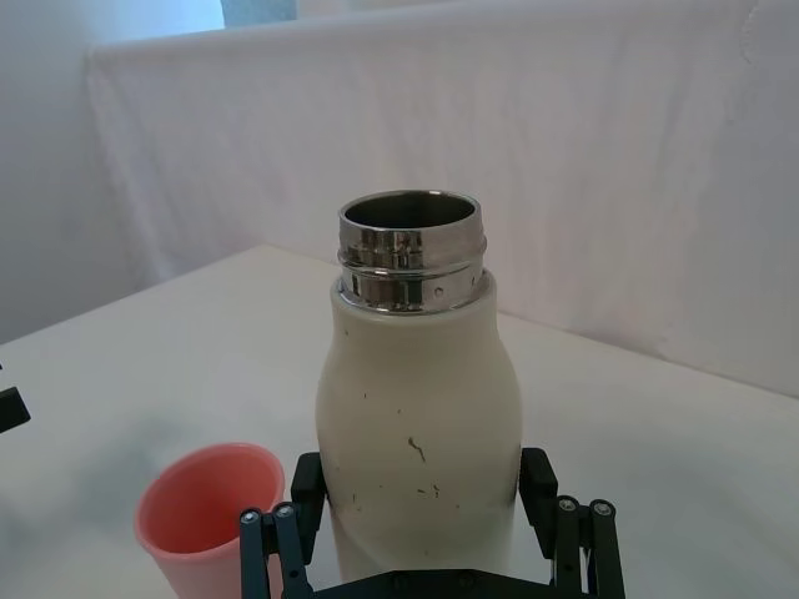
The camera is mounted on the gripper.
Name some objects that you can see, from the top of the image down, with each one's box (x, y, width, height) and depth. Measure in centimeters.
white cloth: [89, 0, 710, 394], 38.8 cm
pink plastic cup: [135, 443, 150, 156], 24.7 cm

